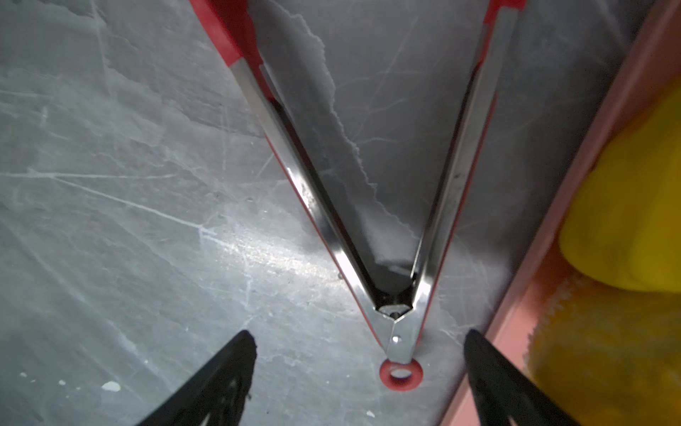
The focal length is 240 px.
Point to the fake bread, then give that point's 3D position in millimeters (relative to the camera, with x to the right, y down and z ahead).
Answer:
[610, 355], at (88, 49, 83)

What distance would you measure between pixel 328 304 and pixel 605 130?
14.4 centimetres

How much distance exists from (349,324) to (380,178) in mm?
82

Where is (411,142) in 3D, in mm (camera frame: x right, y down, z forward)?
(25, -27, 110)

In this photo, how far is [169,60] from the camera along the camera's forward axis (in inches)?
4.15

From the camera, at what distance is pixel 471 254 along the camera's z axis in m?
0.123

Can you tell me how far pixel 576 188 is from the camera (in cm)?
9.6

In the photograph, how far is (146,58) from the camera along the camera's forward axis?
4.16 inches

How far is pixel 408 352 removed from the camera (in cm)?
11.9

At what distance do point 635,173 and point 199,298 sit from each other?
202 mm

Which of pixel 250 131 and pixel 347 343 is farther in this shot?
pixel 347 343

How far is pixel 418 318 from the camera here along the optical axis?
11.2 cm

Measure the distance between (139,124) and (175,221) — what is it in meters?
0.047

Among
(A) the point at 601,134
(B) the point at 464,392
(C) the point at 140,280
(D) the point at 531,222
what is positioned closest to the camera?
(B) the point at 464,392

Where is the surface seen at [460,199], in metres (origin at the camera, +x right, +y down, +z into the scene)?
(0.042, -0.002, 0.096)

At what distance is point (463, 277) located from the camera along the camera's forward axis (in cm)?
12.7

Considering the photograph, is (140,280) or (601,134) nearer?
(601,134)

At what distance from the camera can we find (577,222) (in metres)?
0.091
